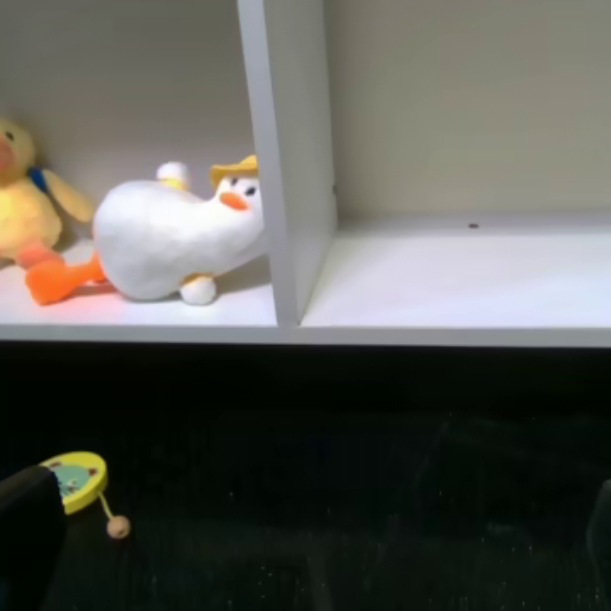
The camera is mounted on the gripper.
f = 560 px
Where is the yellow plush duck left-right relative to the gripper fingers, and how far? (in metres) 0.243 m left
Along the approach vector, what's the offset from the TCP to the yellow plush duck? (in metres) Around 0.322 m
